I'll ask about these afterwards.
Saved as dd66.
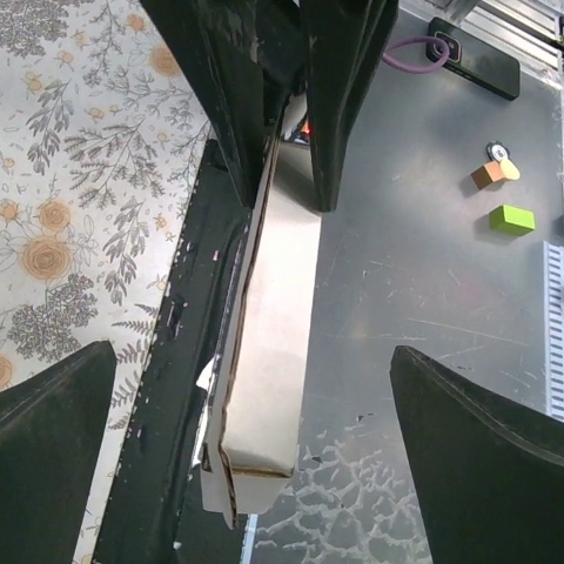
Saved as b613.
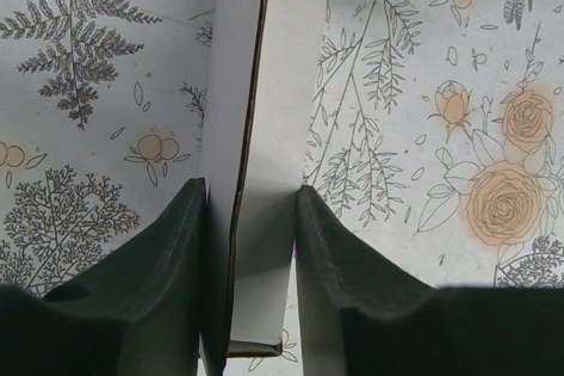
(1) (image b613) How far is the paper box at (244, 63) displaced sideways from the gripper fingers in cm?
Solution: left by 0.2
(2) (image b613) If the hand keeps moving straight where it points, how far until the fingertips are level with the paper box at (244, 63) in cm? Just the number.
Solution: 1.8
